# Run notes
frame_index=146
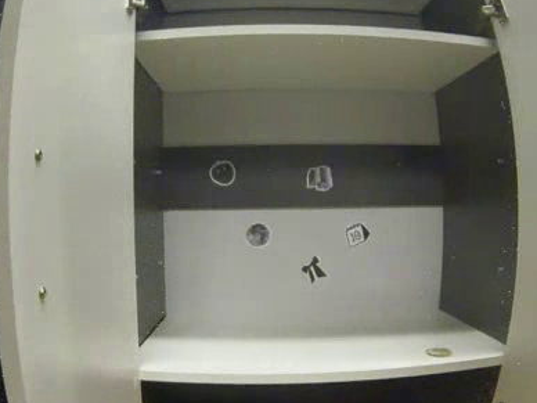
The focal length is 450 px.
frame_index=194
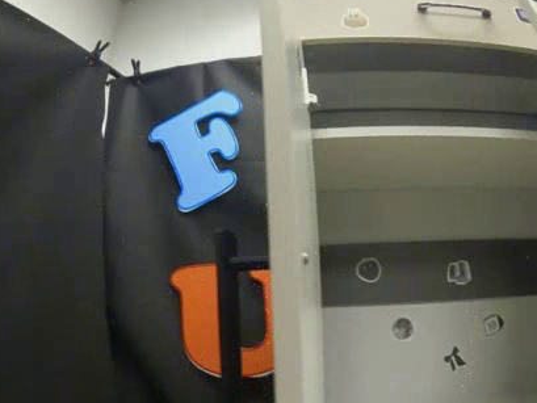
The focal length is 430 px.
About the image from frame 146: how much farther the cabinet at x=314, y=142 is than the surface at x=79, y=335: 422 millimetres
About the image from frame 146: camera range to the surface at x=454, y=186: 668 millimetres
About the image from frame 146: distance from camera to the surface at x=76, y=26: 293 millimetres
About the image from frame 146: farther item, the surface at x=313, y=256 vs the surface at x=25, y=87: The surface at x=313, y=256
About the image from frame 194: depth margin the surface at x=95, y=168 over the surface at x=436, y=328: 352 millimetres
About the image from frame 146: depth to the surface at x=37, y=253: 237 millimetres
